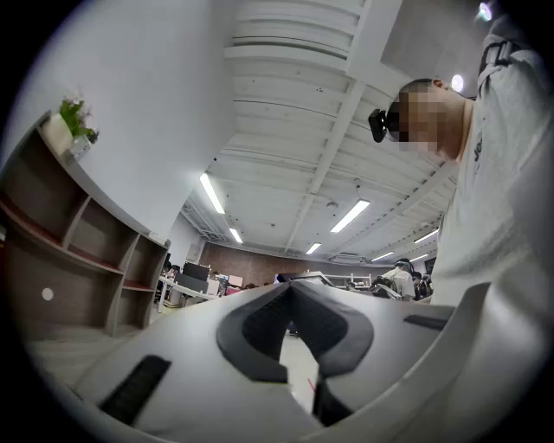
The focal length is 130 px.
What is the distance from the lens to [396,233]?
306.3 cm

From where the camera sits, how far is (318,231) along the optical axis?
12.256 ft

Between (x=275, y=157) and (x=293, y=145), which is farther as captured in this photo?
(x=275, y=157)

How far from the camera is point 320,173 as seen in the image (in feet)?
5.806

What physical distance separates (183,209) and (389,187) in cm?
542.1

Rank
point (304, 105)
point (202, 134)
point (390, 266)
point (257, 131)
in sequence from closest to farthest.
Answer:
1. point (202, 134)
2. point (304, 105)
3. point (257, 131)
4. point (390, 266)

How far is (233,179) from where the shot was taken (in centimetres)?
242.0

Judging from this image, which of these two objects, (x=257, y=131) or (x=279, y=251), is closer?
(x=257, y=131)

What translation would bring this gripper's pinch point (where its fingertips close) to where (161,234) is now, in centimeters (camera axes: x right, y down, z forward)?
(-86.8, 5.0, 62.0)

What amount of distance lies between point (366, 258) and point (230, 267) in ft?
17.171

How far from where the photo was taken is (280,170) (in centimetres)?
207.9

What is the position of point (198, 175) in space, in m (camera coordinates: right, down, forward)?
(-0.775, -0.412, 1.055)

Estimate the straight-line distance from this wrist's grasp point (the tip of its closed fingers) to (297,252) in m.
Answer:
4.991

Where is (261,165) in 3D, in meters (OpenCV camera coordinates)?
(-0.338, -0.890, 2.043)

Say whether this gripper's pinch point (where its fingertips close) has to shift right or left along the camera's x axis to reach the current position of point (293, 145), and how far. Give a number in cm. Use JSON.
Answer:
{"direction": "right", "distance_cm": 15.0}

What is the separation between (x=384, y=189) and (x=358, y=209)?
2.331 ft

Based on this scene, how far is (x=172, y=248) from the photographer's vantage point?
3.599 m

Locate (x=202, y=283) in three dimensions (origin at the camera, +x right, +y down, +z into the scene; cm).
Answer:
(-165.4, 131.8, 228.8)

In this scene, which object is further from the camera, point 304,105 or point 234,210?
point 234,210

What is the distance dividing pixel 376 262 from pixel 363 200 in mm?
4409

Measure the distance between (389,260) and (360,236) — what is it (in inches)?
100.78

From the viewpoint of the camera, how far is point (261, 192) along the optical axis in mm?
2640

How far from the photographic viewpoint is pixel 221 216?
379.6 cm

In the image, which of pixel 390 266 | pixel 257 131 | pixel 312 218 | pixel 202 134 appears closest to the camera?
pixel 202 134

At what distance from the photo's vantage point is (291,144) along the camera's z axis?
1.641 m

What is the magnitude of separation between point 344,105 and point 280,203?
7.118 ft

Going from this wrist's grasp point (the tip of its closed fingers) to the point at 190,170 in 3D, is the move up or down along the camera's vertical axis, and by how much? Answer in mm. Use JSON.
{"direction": "up", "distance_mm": 463}
